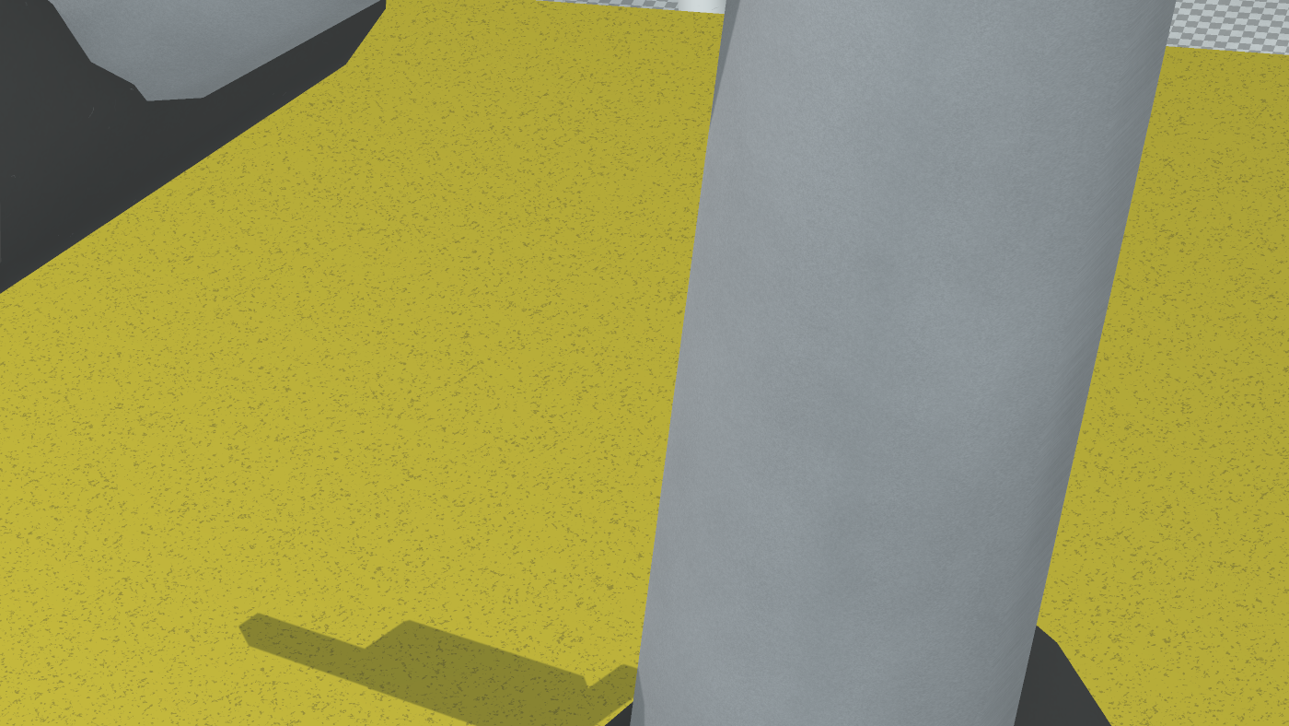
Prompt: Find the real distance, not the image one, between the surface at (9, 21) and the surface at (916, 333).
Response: About 0.6 feet.

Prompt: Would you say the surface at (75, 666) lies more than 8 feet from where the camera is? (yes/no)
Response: No.

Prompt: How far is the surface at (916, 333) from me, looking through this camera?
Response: About 2.4 feet.

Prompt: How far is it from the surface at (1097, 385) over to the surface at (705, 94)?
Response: About 0.7 feet.

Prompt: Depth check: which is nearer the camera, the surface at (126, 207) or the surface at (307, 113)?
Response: The surface at (126, 207).

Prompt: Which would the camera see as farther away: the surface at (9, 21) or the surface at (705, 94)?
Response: The surface at (705, 94).

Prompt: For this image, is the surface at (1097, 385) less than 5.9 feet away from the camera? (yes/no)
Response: Yes.

